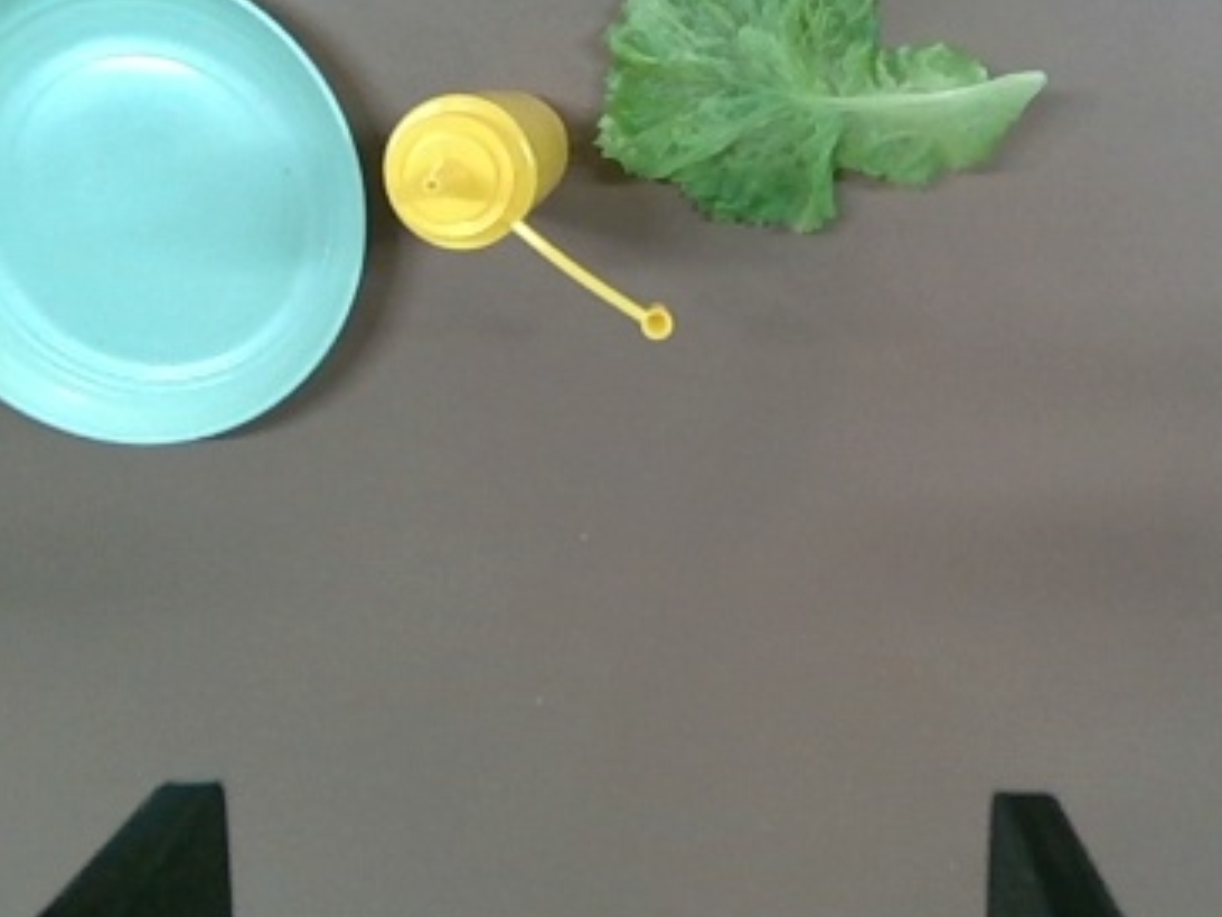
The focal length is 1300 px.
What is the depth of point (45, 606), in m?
0.587
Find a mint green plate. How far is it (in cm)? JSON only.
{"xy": [125, 196], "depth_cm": 54.0}
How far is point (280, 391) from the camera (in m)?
0.537
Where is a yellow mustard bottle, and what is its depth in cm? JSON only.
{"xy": [471, 169], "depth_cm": 39.3}
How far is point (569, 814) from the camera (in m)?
0.608
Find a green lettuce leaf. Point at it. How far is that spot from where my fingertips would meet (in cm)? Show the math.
Where the fingertips would meet: at (621, 821), depth ≈ 16.4 cm
Green lettuce leaf: at (780, 92), depth ≈ 51.8 cm
Ahead = object depth - fingertip depth = 51.8 - 16.4 = 35.4 cm
Right of the fingertips ≈ 4.0 cm
Down from the fingertips ≈ -16.2 cm
Total distance = √(ahead² + right² + down²) = √(35.4² + 4.0² + (-16.2)²) = 39.1 cm
